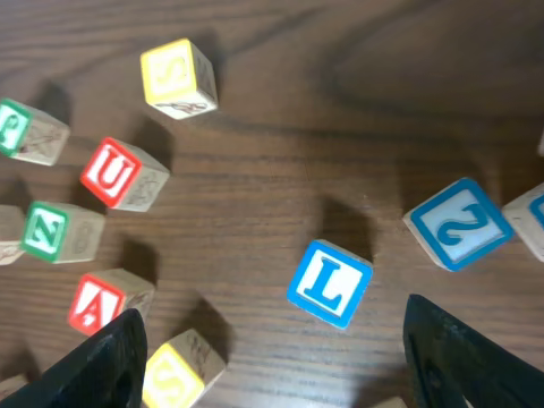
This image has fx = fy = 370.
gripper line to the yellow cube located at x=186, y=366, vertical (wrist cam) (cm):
down 7.6
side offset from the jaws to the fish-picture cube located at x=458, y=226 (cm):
right 7.9
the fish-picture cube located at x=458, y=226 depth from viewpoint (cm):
15.1
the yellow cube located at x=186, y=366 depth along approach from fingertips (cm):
5.7
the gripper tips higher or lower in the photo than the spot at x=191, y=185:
lower
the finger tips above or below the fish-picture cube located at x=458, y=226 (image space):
below
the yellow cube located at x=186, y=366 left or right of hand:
left
